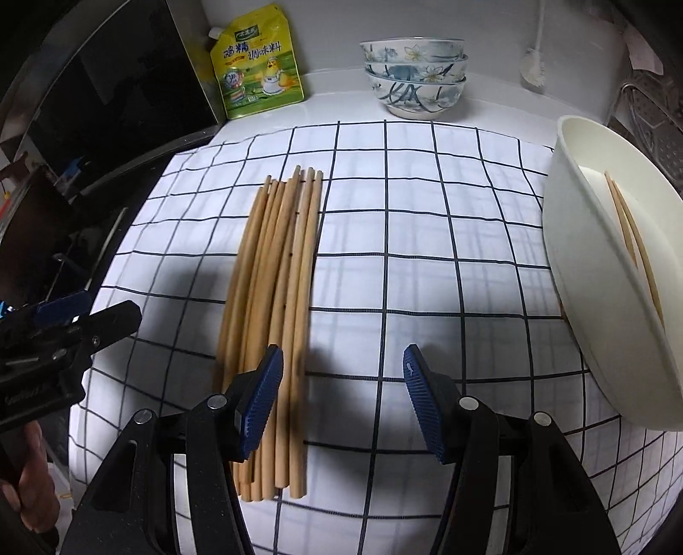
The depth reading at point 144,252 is 195 mm.
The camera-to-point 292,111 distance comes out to 296 mm.
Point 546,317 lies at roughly 133 mm from the camera.
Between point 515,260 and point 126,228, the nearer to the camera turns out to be point 515,260.
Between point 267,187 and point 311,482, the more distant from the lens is point 267,187.
